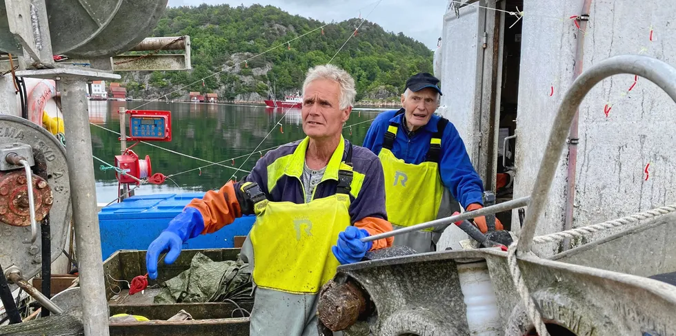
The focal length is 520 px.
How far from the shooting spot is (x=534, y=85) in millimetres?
4039

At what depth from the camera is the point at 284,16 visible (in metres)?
36.8

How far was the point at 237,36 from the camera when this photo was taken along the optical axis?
115 ft

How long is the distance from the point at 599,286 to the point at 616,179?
264cm

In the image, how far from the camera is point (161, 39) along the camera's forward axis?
17.9 ft

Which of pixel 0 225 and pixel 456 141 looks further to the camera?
pixel 456 141

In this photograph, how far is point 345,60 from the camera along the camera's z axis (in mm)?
28688

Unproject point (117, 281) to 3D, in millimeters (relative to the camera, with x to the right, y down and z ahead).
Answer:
(-2276, 1172, 5340)

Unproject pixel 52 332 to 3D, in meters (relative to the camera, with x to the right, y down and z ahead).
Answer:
(-1.03, 0.59, 1.86)

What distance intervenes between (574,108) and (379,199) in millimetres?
1566

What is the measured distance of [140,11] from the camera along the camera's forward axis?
1.89m

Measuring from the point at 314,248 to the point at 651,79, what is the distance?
1.92m

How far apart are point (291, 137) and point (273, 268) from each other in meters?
36.1

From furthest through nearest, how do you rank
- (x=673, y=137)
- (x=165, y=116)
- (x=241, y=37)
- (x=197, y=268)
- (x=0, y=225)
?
(x=241, y=37) → (x=165, y=116) → (x=197, y=268) → (x=673, y=137) → (x=0, y=225)

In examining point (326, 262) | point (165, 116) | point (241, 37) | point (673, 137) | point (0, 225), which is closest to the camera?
point (0, 225)

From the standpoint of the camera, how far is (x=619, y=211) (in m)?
3.63

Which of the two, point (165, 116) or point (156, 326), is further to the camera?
point (165, 116)

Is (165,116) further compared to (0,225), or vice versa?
(165,116)

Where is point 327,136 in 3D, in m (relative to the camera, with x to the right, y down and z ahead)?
(-0.05, -0.17, 2.78)

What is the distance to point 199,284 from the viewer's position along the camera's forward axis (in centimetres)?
502

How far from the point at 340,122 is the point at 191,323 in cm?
208

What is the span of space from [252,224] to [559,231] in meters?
3.86

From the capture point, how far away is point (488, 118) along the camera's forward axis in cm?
517
